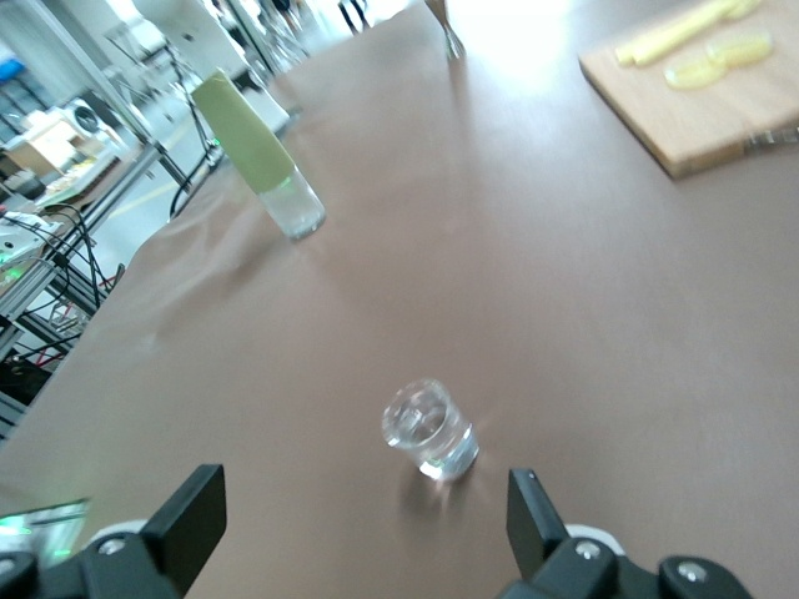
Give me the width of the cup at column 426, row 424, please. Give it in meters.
0.046m.
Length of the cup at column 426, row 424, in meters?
0.076m.
